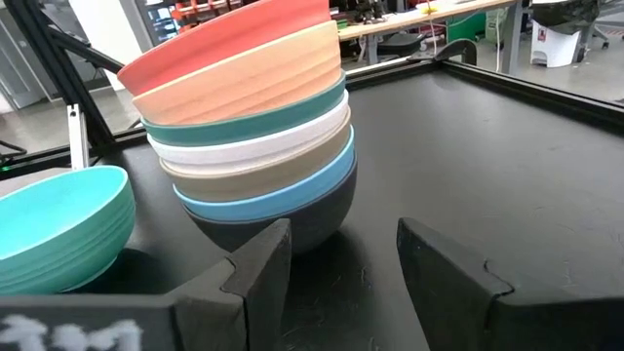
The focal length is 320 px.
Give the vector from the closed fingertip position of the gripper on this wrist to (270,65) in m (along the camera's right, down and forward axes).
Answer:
(-0.034, -0.077, 0.057)

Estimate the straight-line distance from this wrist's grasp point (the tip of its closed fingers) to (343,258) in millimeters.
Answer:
171

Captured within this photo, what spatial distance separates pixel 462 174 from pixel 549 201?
0.275ft

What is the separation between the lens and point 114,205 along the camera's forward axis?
0.929 feet

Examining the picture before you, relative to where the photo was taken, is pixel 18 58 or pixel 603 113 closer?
pixel 603 113

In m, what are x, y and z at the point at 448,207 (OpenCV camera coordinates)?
(0.130, 0.028, 0.309)

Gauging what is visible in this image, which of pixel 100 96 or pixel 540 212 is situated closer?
pixel 540 212

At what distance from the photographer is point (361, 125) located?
0.519 m

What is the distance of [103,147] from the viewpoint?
0.637m

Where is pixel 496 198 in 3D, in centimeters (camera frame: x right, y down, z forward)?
(17.7, 2.0, 30.8)

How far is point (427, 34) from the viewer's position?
11.341ft

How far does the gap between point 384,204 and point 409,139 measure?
14.9cm

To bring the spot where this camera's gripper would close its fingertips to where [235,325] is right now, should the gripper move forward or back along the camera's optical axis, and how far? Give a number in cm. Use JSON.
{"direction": "back", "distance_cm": 5.5}

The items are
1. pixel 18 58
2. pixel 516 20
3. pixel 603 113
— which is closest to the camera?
pixel 603 113

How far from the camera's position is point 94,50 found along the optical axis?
57.1 cm

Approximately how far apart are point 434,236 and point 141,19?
5876 mm

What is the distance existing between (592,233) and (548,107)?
26.5 centimetres

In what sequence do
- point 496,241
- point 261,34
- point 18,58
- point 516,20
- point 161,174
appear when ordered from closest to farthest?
point 261,34
point 496,241
point 161,174
point 516,20
point 18,58

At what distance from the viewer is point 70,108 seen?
1.934 ft

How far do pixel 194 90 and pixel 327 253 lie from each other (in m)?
0.178

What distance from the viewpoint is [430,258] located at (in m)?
0.082

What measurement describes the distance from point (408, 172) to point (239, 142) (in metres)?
0.246

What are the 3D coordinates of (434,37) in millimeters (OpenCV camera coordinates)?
(1315, -1557, 3491)

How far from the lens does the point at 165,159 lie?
0.673 ft

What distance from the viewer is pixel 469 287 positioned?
2.57 inches

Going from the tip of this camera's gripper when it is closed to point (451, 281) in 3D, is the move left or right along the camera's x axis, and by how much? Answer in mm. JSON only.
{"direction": "right", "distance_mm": 21}

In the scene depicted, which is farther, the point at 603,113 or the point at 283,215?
the point at 603,113
